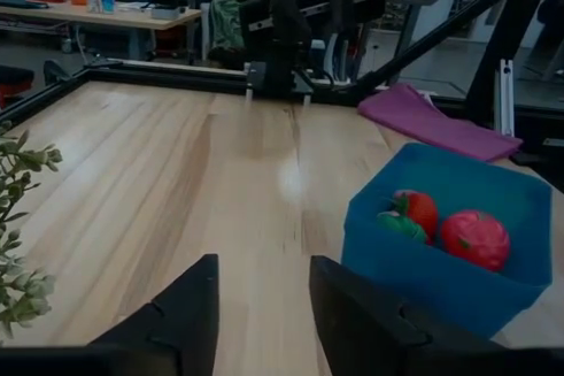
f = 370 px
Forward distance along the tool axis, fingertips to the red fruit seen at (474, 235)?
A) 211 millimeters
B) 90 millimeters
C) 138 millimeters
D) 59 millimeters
C
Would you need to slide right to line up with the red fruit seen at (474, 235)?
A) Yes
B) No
A
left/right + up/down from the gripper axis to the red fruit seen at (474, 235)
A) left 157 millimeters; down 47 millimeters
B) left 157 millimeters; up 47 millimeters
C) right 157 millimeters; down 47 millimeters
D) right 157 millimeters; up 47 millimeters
C
